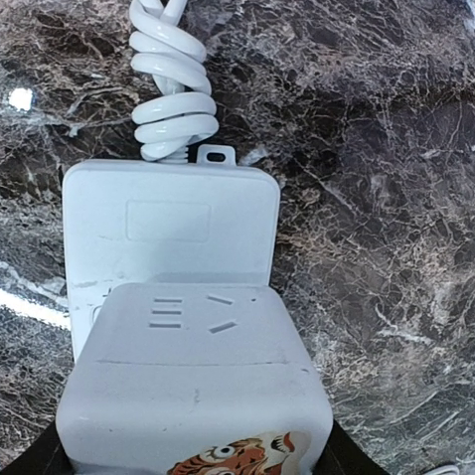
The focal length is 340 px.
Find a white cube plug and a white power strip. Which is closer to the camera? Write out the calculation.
White cube plug: at (194, 386), depth ≈ 6.3 cm
White power strip: at (169, 232), depth ≈ 12.0 cm
Comparison: 6.3 < 12.0
Answer: white cube plug
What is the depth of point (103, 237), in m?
0.12
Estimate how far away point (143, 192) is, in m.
0.12
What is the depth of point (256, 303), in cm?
9.8
